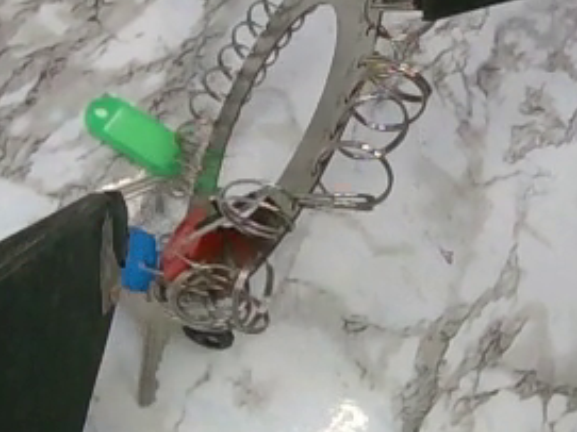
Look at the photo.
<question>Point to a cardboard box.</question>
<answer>not found</answer>
